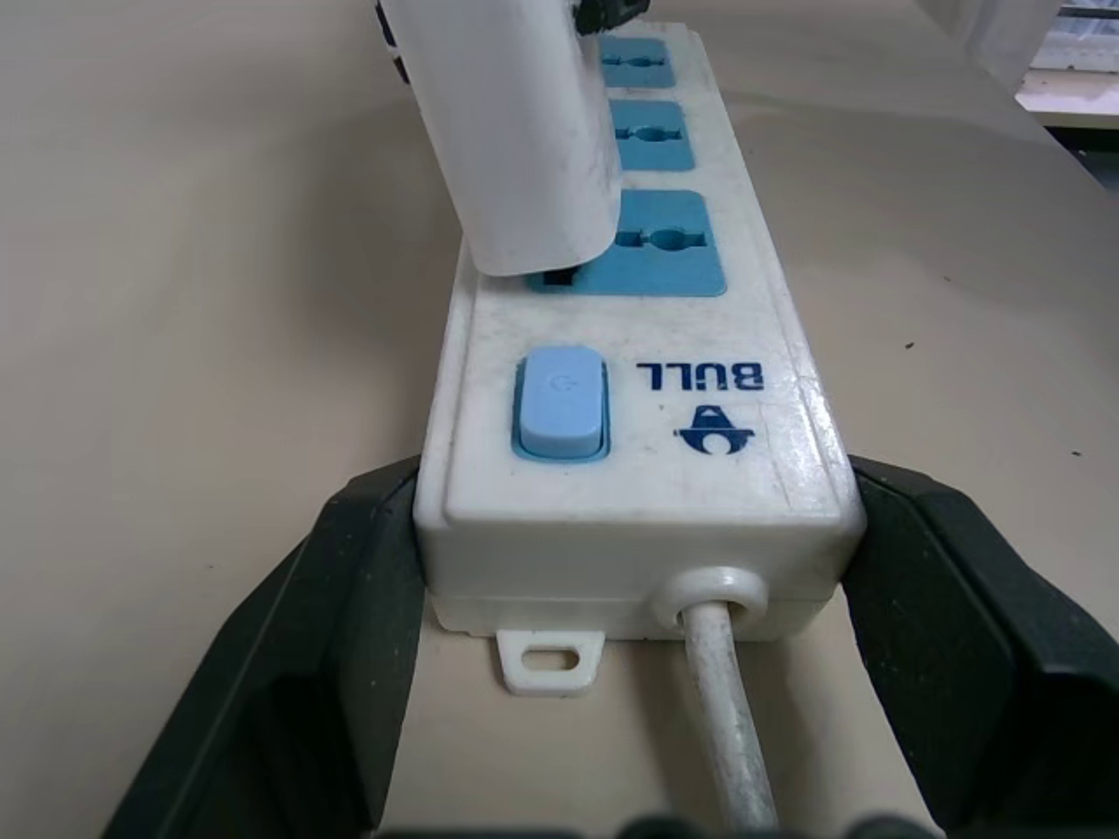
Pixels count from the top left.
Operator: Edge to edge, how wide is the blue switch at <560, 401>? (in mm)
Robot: 12 mm
